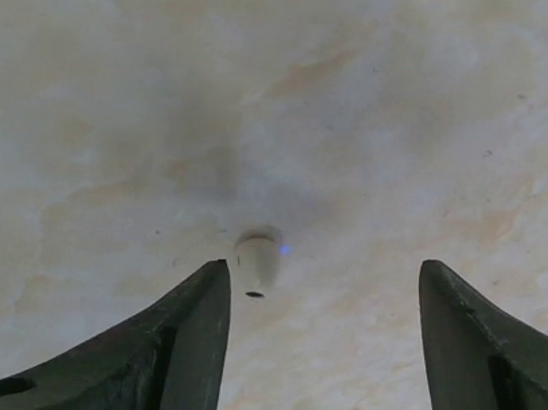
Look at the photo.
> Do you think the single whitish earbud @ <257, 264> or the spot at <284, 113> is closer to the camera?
spot at <284, 113>
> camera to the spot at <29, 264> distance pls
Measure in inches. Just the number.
6.7
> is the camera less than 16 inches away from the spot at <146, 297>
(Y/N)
Y
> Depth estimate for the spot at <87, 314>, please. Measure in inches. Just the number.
7.6
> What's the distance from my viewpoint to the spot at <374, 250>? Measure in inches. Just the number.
8.2
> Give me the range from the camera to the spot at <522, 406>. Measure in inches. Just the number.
2.6
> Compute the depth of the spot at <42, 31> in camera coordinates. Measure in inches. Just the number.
4.7
